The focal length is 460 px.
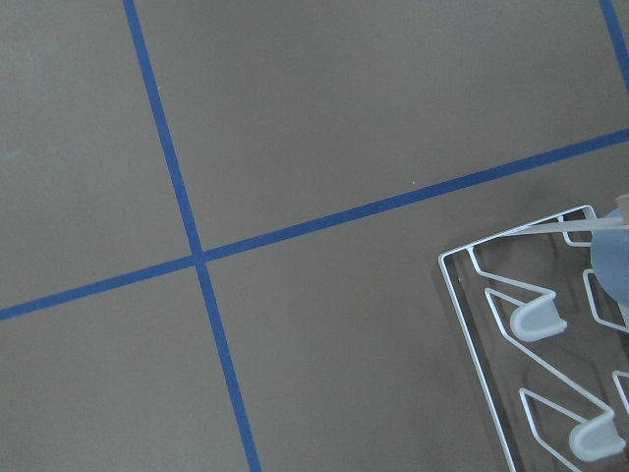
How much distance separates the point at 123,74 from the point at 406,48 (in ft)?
0.843

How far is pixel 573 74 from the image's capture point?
39.0 centimetres

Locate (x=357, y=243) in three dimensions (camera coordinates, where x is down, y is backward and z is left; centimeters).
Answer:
(0.5, -40.0, -3.7)

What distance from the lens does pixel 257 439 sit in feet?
1.320

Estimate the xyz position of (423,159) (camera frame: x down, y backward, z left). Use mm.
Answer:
(-68, -397, -94)

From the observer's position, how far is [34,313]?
16.49 inches

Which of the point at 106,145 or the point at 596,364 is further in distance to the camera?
the point at 106,145

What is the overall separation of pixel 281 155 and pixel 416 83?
0.439ft

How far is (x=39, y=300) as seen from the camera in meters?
0.419

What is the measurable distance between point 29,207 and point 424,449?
1.365ft

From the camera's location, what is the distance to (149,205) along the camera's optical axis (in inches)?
16.28

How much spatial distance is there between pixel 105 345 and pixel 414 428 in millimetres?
284

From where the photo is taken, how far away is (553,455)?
384 mm

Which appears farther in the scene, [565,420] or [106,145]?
[106,145]

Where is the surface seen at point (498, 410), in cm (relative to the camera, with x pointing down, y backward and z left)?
(14.7, -38.8, -15.7)

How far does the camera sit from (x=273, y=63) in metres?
0.408

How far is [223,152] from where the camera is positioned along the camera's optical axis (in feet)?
1.344

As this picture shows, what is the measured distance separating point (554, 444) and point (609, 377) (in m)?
0.074

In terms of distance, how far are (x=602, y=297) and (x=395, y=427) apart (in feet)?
0.678

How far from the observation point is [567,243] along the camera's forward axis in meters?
0.386

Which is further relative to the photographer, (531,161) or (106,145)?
(106,145)
